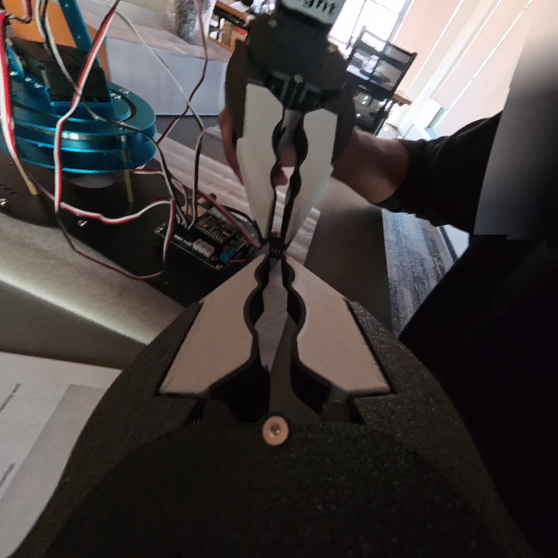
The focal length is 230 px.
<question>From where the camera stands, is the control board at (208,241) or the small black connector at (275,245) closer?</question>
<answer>The closer one is the small black connector.</answer>
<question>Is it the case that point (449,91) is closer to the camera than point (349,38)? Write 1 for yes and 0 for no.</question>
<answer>1</answer>
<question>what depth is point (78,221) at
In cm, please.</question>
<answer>Somewhere near 19.9 cm.</answer>
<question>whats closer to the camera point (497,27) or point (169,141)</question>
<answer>Pretty sure it's point (169,141).</answer>
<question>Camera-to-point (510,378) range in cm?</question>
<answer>The depth is 21.0 cm.</answer>
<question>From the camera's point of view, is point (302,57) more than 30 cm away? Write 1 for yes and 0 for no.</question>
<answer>0</answer>
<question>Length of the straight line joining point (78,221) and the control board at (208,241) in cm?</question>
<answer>Looks like 11.0 cm.</answer>
